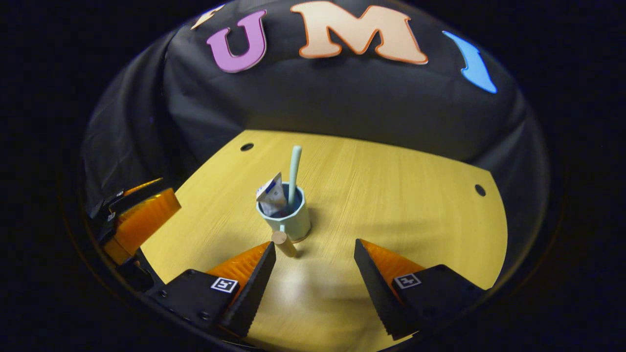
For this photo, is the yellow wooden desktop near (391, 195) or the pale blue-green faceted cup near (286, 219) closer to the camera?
Looks like the pale blue-green faceted cup.
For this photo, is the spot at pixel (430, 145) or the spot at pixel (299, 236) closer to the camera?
Looks like the spot at pixel (299, 236).
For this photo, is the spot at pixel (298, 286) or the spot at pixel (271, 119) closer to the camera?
Looks like the spot at pixel (298, 286).
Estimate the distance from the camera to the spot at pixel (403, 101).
I'd say 35 cm.
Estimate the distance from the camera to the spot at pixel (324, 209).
The spot at pixel (324, 209) sits about 34 cm away.
